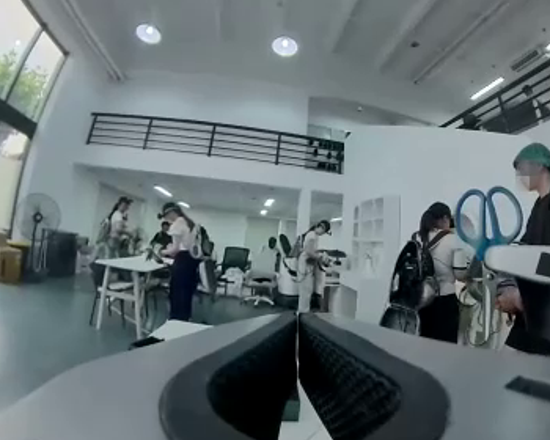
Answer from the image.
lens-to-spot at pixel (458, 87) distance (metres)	5.41
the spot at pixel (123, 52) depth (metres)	4.81
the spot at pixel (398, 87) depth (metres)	5.77
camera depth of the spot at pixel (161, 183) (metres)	5.69
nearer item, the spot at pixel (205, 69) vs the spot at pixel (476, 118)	spot at pixel (476, 118)
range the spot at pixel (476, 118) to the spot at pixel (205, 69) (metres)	6.26
